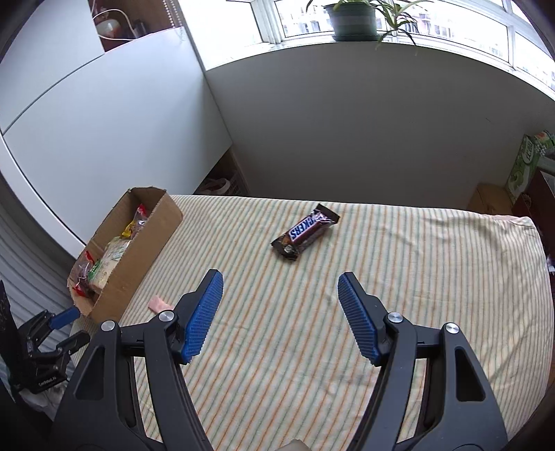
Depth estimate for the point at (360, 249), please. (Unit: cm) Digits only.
23.9
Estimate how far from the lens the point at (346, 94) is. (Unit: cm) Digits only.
51.5
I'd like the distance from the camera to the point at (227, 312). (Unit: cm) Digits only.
23.0
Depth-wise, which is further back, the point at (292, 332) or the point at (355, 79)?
point at (355, 79)
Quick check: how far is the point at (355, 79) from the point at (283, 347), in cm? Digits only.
62.1
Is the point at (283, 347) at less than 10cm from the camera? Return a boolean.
false
